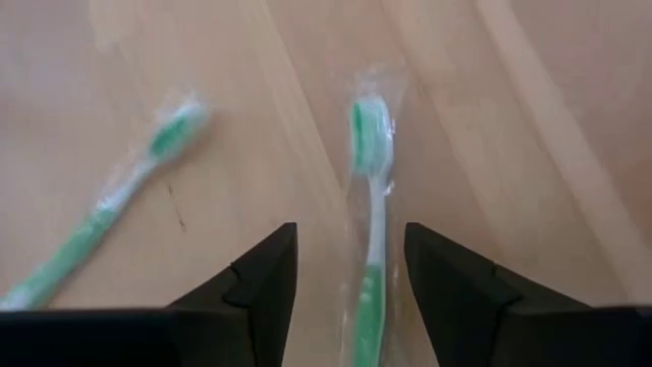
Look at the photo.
Seen from the camera, the green-bristled toothbrush located at (31,295) lies at a depth of 0.154 m.
The in-plane displacement between the gripper axis and the green-bristled toothbrush located at (31,295) amounts to 0.149 m left and 0.049 m down.
